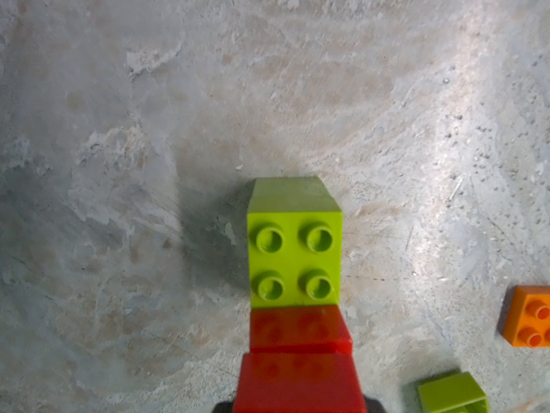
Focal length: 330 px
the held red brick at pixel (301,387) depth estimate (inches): 3.2
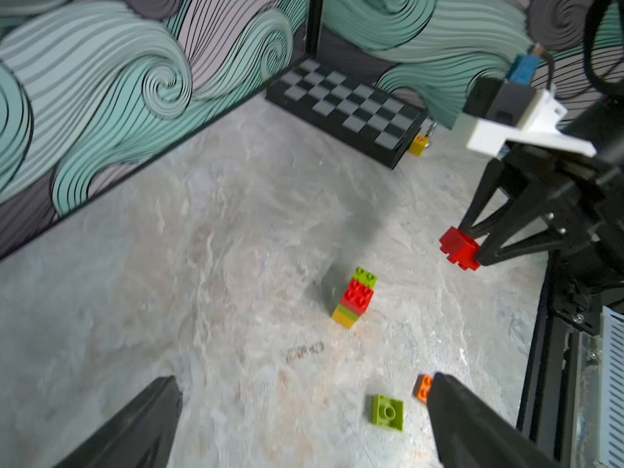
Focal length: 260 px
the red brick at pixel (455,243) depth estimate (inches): 11.2
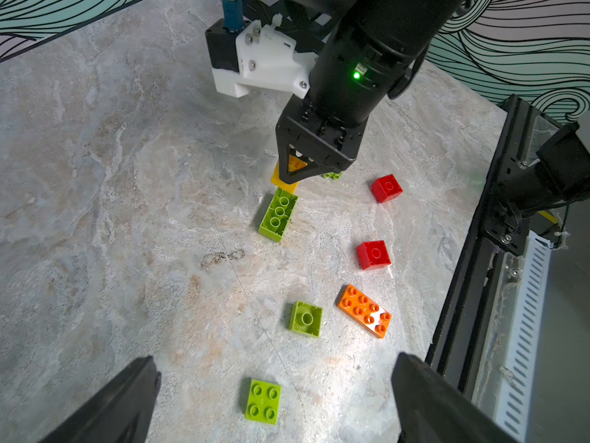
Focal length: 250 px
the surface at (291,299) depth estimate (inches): 12.1
